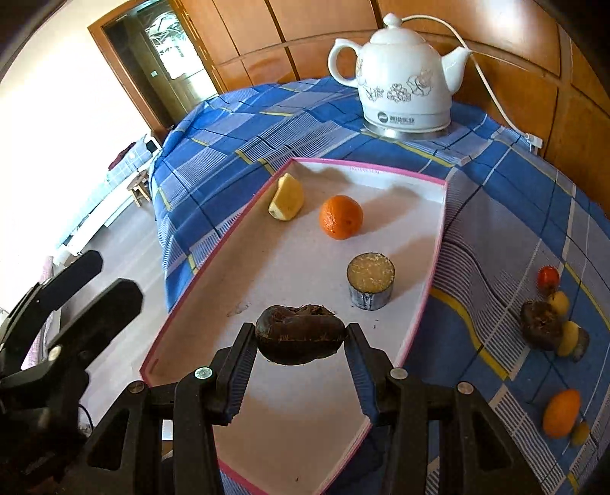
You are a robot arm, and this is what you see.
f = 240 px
### Along the camera axes (x right, y down, z forward), how far is the kettle from the camera in each direction? Give signed values in inches.
(5.3, -9.2, 8.2)

